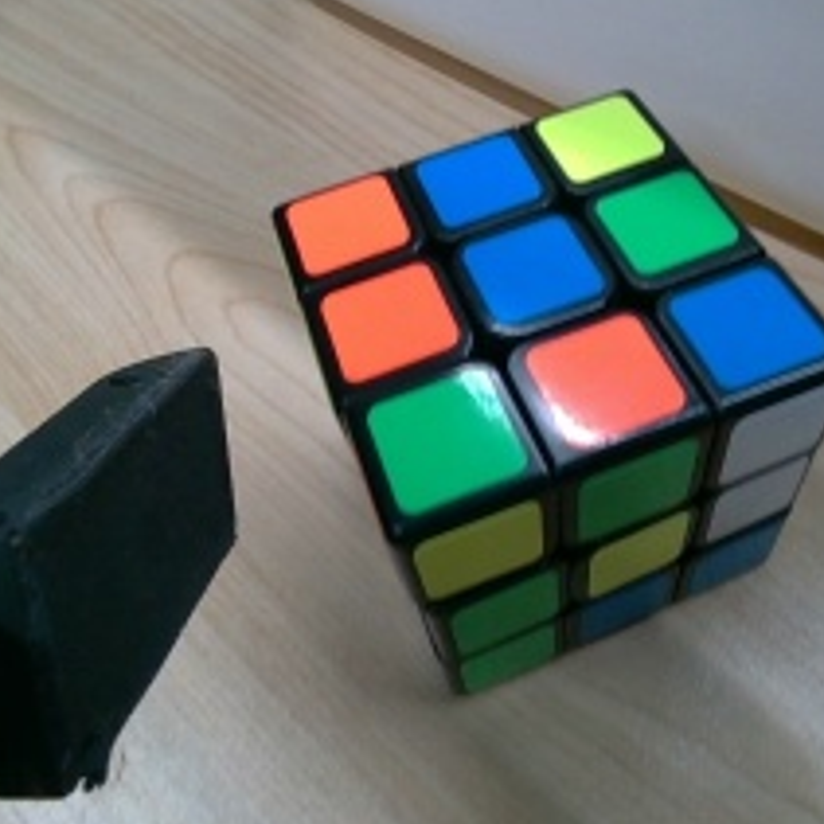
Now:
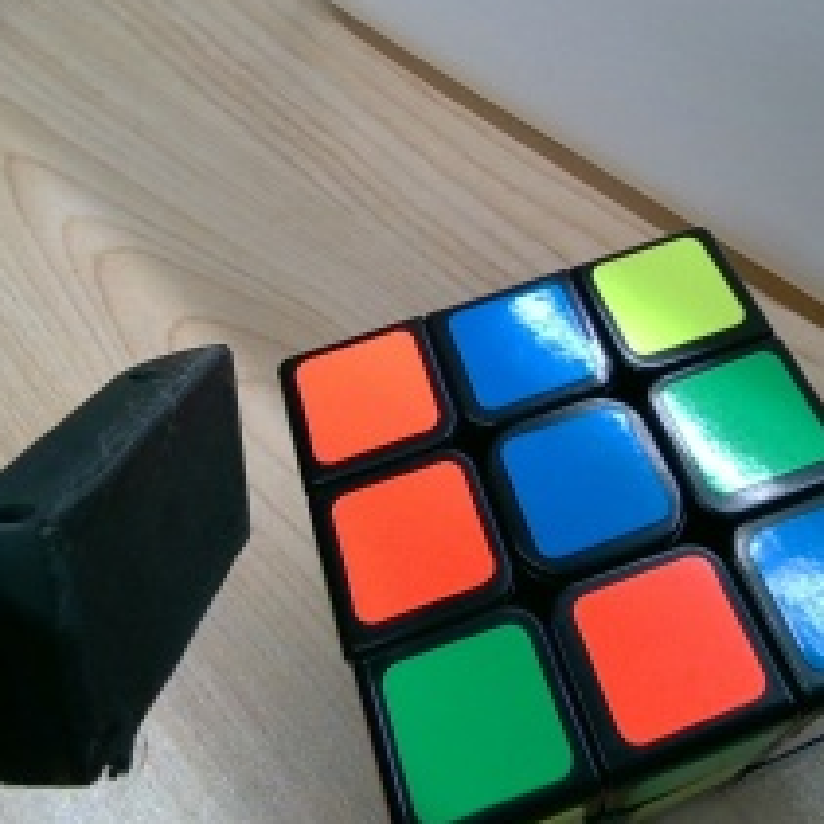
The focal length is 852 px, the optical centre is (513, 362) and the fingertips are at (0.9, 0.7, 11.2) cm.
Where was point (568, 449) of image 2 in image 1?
[520, 248]
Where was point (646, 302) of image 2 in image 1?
[582, 145]
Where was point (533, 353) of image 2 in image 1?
[488, 185]
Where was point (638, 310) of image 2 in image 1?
[576, 150]
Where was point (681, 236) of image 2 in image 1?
[611, 96]
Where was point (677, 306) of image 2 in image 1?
[608, 145]
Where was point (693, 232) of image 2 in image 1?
[621, 92]
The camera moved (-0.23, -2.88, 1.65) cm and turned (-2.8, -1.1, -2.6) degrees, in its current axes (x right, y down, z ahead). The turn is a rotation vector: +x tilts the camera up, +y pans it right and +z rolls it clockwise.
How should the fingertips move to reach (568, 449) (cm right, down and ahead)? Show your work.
Match in image 1: (520, 248)
Lens distortion: small
Corrected for the turn = (520, 248) rotated by (2.8, 1.1, 2.6) degrees = (543, 206)
Shift in y = 206 - 449 = -243 px
Pixels from centre = 206 - 362 = -156 px
Depth = (focal length * move down - pixels from centre * move ahead) / shift = (852 * (-2.88) - (-156) * 1.65) / (-243) = (-2453.76 - (-257.4)) / (-243) = -2196.36 / (-243) = 9.0 cm
Right of the camera = (x - centre x) * depth / focal length = (568 - 513) * 9.0 / 852 = 0.6 cm
Down from the camera = (y - centre y) * depth / focal length = (449 - 362) * 9.0 / 852 = 0.9 cm
From the fingertips = (right, down, depth) - fingertips = (0.6, 0.9, 9.0) - (0.9, 0.7, 11.2) = (-0.3, 0.2, -2.2) cm
Between the fingers? yes
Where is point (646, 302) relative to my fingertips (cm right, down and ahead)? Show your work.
Match in image 1: (582, 145)
Lens distortion: small
Corrected for the turn = (582, 145) rotated by (2.8, 1.1, 2.6) degrees = (610, 103)
Shift in y = 103 - 302 = -199 px
Pixels from centre = 103 - 362 = -259 px
Depth = (focal length * move down - pixels from centre * move ahead) / shift = (852 * (-2.88) - (-259) * 1.65) / (-199) = (-2453.76 - (-427.35)) / (-199) = -2026.41 / (-199) = 10.2 cm
Right of the camera = (x - centre x) * depth / focal length = (646 - 513) * 10.2 / 852 = 1.6 cm
Down from the camera = (y - centre y) * depth / focal length = (302 - 362) * 10.2 / 852 = -0.7 cm
From the fingertips = (right, down, depth) - fingertips = (1.6, -0.7, 10.2) - (0.9, 0.7, 11.2) = (0.7, -1.4, -1.0) cm
Between the fingers? maybe
